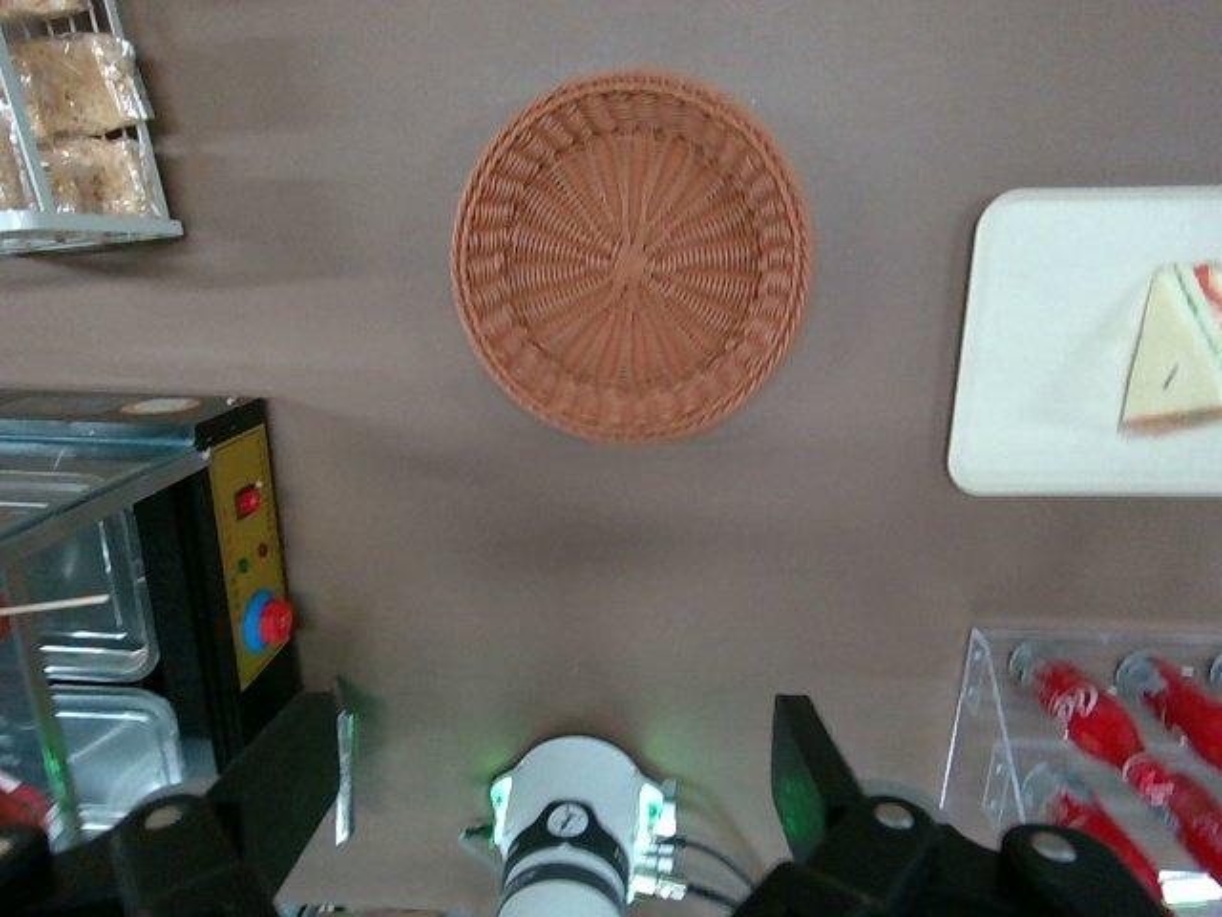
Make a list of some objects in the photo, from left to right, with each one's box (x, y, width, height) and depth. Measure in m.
- gray wire rack: [0, 0, 183, 254]; 0.502 m
- packaged bread: [10, 32, 141, 109]; 0.589 m
- clear plastic bin: [27, 510, 131, 172]; 0.684 m
- packaged bread: [42, 138, 122, 80]; 0.606 m
- clear plastic bin: [52, 688, 131, 151]; 0.697 m
- round wicker basket: [451, 71, 362, 372]; 0.637 m
- clear plastic bin: [941, 630, 281, 287]; 0.756 m
- white rectangular tray: [947, 185, 275, 310]; 0.634 m
- red soda bottle: [1010, 642, 134, 128]; 0.622 m
- red soda bottle: [1022, 764, 141, 138]; 0.659 m
- red soda bottle: [1115, 651, 107, 117]; 0.708 m
- packaged bread: [1121, 260, 101, 174]; 0.655 m

